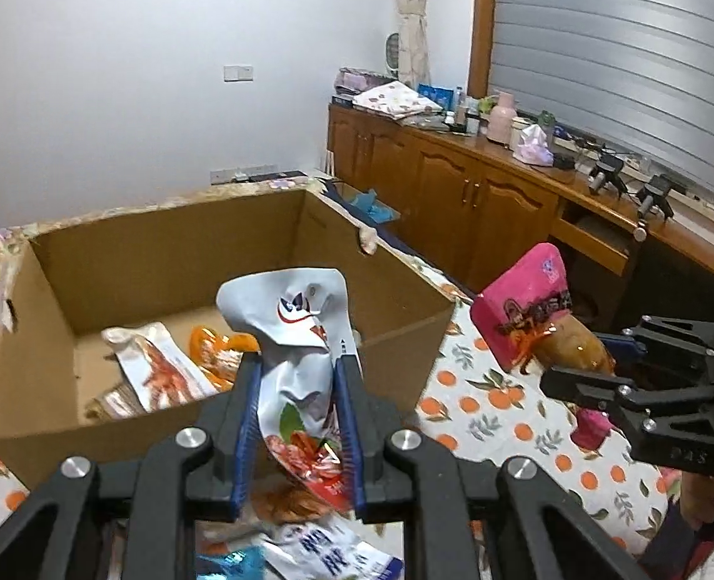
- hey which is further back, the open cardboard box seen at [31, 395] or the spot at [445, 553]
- the open cardboard box seen at [31, 395]
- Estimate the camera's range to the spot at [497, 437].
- roughly 0.321m
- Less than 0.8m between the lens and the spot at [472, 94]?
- no
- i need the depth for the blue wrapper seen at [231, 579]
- roughly 0.177m
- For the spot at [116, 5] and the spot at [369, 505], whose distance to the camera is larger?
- the spot at [116, 5]
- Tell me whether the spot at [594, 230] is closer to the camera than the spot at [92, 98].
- yes
